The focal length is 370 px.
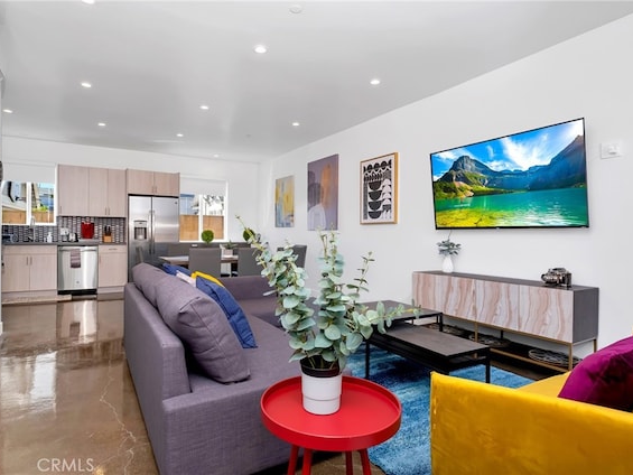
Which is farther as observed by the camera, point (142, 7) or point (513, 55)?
point (513, 55)

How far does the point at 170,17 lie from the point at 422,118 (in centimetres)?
283

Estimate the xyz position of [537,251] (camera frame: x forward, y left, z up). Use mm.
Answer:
(3251, -1908, -121)

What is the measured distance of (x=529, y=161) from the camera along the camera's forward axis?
126 inches

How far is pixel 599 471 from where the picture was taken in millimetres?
899

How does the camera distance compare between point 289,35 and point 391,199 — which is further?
point 391,199

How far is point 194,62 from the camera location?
3382 millimetres

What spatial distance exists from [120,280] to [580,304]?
6.63 m

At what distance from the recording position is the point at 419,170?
4.33 metres

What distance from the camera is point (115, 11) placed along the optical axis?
2611 mm

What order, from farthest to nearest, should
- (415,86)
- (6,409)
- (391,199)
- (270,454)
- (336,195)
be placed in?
(336,195) → (391,199) → (415,86) → (6,409) → (270,454)

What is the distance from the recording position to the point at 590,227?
9.56 feet

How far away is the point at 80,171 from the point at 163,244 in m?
1.86

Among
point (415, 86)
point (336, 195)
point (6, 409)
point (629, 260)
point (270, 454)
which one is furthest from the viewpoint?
point (336, 195)

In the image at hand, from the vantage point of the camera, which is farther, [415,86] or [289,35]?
[415,86]

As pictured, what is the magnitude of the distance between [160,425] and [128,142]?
608cm

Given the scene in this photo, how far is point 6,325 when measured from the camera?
4.17 m

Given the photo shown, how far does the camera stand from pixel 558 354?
10.1ft

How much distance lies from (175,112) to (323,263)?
4398 millimetres

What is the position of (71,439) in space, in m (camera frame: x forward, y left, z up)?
(1.93, 1.31, -1.08)

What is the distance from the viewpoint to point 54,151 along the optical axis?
20.7 feet

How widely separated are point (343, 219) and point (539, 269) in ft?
9.32

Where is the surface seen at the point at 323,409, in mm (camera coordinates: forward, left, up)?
(1205, -21, -562)
